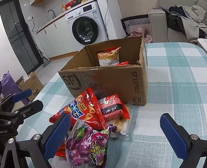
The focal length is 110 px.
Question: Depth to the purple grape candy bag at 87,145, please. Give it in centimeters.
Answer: around 14.6 centimeters

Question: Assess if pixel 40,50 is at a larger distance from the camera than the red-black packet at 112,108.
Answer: yes

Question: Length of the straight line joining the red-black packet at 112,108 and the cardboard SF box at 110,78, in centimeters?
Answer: around 5.8 centimeters

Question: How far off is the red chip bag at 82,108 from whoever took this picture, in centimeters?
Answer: around 20.0 centimeters

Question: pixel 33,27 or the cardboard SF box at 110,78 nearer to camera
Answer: the cardboard SF box at 110,78

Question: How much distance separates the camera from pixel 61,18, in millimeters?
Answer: around 1858 millimeters

